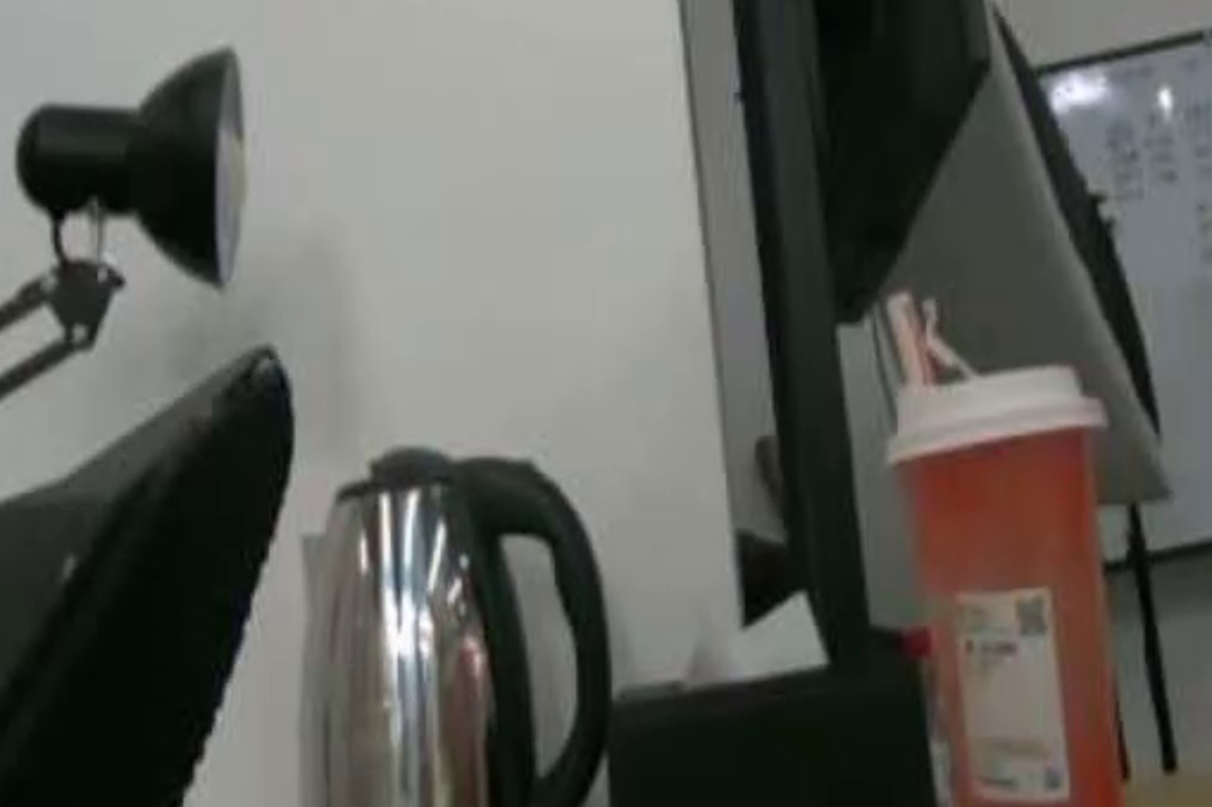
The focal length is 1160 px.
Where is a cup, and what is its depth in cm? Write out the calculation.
Pixel: (991, 455)
Edge pixels: (942, 717), (1113, 706)
Span in pixels = sqrt((1113 - 942)**2 + (717 - 706)**2) = 171 px
Actual span ~ 6.6 cm
Distance from the camera = focal length * actual span / span in pixels = 1160 * 6.6 / 171 = 44.8 cm
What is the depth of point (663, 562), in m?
0.886
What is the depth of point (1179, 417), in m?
2.642
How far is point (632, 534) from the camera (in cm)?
89.2
